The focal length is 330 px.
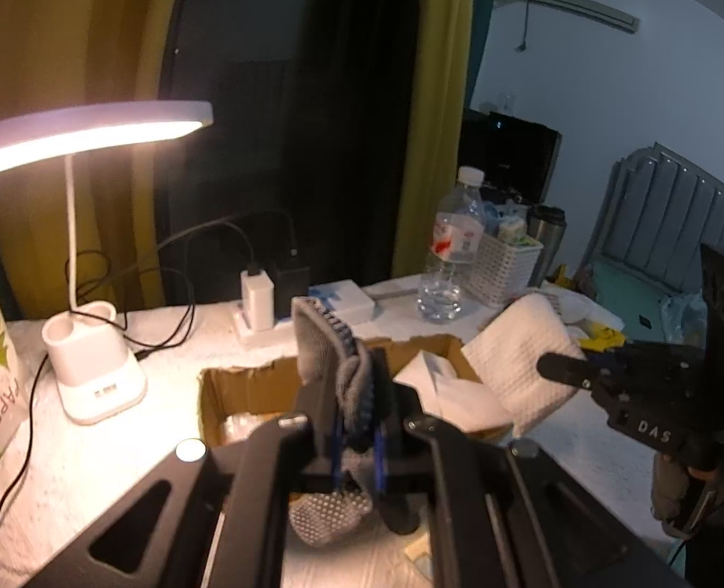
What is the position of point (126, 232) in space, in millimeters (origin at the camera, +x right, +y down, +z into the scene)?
(-369, -92, 415)

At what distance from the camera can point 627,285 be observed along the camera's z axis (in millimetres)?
1529

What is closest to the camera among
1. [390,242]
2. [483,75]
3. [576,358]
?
[576,358]

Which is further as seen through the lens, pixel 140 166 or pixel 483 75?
pixel 483 75

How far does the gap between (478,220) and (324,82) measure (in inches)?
24.79

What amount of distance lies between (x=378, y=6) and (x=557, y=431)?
1.151 metres

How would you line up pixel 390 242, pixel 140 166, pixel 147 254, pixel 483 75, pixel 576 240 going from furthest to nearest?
pixel 576 240 → pixel 483 75 → pixel 390 242 → pixel 147 254 → pixel 140 166

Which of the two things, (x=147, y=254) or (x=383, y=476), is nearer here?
(x=383, y=476)

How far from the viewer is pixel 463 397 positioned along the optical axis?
0.288 metres

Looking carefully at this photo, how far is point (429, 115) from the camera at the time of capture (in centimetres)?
88.4

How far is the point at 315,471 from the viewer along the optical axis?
0.070 metres

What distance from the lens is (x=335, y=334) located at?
113 mm

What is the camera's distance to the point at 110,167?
1.147 feet

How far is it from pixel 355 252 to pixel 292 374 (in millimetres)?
884

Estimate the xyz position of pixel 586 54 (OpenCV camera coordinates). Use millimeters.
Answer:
(1431, -1471, 1286)

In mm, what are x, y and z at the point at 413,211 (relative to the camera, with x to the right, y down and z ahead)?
(170, -268, 1044)

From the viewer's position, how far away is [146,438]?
238 mm

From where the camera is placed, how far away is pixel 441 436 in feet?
0.246

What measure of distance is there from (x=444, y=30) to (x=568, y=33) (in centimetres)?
148.0

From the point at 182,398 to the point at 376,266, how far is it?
93.9 cm

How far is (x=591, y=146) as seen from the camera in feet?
5.056

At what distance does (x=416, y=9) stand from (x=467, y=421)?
1075 millimetres

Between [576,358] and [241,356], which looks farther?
[241,356]
